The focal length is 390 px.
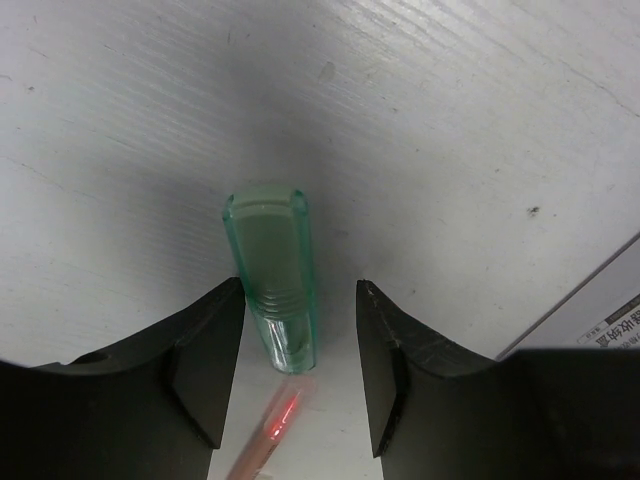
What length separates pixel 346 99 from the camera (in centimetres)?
11.6

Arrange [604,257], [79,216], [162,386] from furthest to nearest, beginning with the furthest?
[604,257]
[79,216]
[162,386]

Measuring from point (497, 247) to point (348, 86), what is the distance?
0.275ft

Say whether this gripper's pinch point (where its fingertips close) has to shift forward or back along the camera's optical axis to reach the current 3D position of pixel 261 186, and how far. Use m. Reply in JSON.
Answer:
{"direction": "back", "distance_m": 0.021}

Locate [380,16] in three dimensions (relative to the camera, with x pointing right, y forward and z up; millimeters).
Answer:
(18, 105, 61)

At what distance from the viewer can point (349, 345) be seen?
0.566ft

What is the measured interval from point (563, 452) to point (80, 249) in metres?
0.149

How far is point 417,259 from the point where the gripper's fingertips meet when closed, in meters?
0.047

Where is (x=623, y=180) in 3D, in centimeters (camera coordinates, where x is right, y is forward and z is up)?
(10.9, 13.6, 2.2)

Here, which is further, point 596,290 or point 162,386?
point 596,290

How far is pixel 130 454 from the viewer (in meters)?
0.065

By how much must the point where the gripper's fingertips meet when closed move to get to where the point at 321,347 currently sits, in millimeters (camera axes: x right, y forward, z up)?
(9, 23, -29)

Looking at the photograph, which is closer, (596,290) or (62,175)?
(62,175)

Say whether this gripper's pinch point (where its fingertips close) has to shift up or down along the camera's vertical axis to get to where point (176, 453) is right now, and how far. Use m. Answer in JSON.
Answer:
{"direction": "down", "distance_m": 0.026}

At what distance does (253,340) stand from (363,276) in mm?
55

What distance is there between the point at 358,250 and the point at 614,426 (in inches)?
4.57

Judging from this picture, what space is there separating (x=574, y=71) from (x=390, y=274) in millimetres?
88

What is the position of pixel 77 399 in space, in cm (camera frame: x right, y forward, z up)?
(-2.9, 4.9, -1.9)

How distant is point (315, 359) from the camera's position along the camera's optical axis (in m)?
0.167

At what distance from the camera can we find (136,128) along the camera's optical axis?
0.385ft

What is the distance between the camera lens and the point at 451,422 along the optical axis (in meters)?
0.054

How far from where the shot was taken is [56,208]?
5.10 inches

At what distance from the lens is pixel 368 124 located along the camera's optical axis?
0.121 metres

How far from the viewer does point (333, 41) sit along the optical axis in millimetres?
108

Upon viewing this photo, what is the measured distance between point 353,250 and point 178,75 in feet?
0.266

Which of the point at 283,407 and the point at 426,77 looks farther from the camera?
the point at 283,407

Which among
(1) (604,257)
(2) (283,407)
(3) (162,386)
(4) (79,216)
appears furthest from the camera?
(2) (283,407)
